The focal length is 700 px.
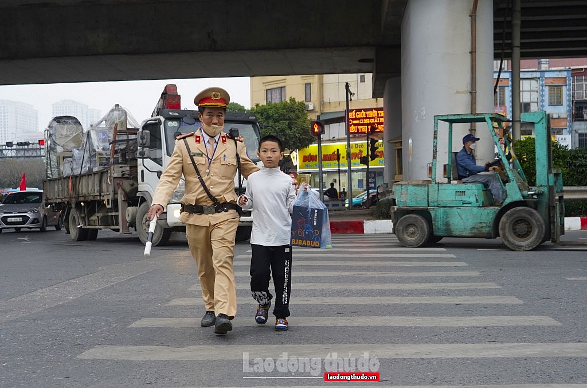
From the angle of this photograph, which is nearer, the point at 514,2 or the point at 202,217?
the point at 202,217

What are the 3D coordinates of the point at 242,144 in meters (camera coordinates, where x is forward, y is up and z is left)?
(5.78, 0.40, 0.42)

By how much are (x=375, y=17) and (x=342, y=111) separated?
122 ft

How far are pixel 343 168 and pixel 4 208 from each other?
37.7 meters

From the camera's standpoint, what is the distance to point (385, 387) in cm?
392

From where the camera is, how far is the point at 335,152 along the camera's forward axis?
57.5 meters

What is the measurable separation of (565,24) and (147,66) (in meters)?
14.2

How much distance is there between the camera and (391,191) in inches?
846

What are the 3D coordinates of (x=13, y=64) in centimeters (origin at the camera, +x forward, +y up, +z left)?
(2192, 403, 873)

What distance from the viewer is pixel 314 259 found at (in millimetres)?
10672

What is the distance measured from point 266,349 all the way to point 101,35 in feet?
58.4

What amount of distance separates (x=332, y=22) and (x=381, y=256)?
1152 cm

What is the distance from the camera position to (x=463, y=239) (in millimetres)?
14406

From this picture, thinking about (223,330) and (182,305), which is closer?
(223,330)

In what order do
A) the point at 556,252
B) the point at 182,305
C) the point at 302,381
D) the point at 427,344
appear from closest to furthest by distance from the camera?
the point at 302,381 → the point at 427,344 → the point at 182,305 → the point at 556,252

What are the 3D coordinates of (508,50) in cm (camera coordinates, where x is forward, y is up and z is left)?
(2838, 577, -868)

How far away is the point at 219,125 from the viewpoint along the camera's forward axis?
563 cm

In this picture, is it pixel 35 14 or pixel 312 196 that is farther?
pixel 35 14

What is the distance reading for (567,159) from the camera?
17516 mm

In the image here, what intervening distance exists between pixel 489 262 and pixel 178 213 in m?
6.12

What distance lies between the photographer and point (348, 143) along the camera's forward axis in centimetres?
3438

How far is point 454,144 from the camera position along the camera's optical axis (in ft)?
50.4

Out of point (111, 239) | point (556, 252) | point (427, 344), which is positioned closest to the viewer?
point (427, 344)
